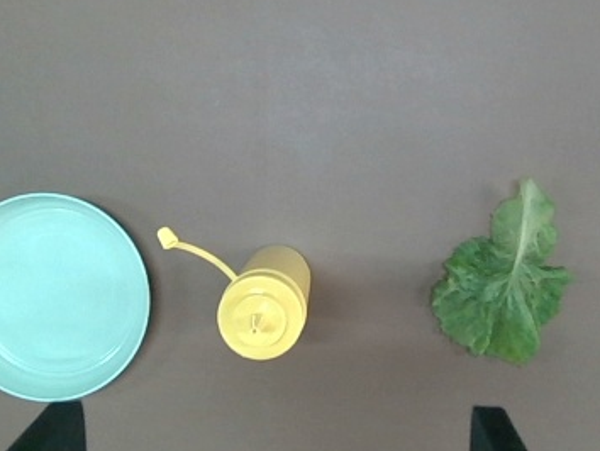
Say the depth of the spot at (x=44, y=180). Reply in plain English. Answer: That's 64.5 cm.
What is the distance between the camera and the spot at (x=200, y=312)? Reply in plain English. Answer: Maybe 64.8 cm.
What depth does the camera see the spot at (x=202, y=299) at? Reply in plain English. Answer: It's roughly 64.6 cm from the lens.
depth from camera for the spot at (x=70, y=368)
Reply in plain English. Answer: It's about 65.1 cm away.
If I'm looking through this camera, how far away is the spot at (x=29, y=333)? Reply in plain English. Answer: The spot at (x=29, y=333) sits about 65.3 cm away.
Give the depth of the spot at (x=187, y=319) relative to the camera. Reply in plain English. Answer: 64.9 cm or so.
In this photo, does the spot at (x=55, y=343) lie less than 110 cm from the point the shot was taken from? Answer: yep
